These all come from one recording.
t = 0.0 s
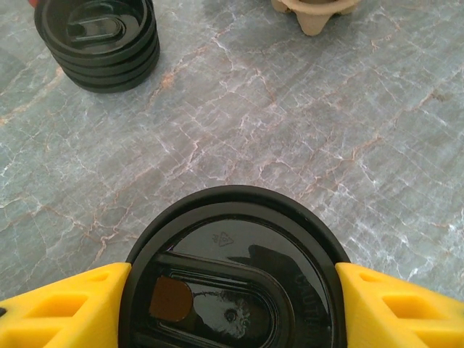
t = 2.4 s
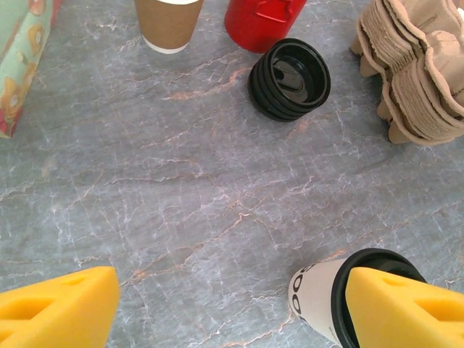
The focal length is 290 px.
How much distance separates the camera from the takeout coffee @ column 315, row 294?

around 24.7 cm

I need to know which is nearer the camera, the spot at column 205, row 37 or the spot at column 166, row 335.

the spot at column 166, row 335

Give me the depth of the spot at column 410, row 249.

around 37.0 cm

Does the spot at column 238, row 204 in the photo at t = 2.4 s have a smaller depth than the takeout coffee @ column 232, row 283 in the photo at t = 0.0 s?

no

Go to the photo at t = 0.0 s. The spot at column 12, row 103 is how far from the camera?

around 25.9 cm

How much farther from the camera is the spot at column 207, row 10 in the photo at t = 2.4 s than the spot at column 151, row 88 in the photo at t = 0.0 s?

15.2 cm

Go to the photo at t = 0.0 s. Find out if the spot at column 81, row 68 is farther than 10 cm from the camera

yes

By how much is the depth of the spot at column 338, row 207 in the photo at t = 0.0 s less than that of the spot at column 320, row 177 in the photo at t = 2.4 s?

16.6 cm

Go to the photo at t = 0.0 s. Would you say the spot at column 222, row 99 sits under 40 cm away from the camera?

yes

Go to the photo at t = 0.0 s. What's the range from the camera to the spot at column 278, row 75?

around 23.9 cm

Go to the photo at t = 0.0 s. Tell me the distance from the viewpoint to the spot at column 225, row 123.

around 23.0 cm

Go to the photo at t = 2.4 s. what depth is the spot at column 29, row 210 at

around 27.5 cm

